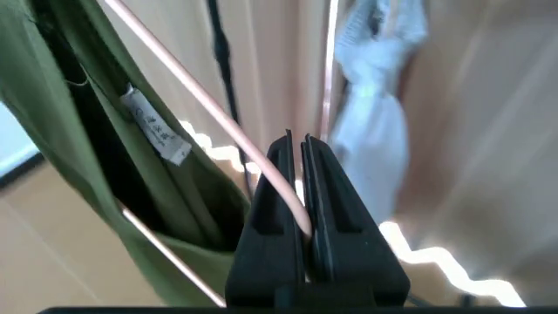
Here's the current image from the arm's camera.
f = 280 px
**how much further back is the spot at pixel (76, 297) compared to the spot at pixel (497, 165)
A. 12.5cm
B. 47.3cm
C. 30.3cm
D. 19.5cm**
B.

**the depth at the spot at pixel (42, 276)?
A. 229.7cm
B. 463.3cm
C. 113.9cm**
C.

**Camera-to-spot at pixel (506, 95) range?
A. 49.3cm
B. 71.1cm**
A.

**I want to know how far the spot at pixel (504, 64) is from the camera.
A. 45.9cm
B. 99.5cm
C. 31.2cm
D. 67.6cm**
A.

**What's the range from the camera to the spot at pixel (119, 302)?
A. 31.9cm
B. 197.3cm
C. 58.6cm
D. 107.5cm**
D.

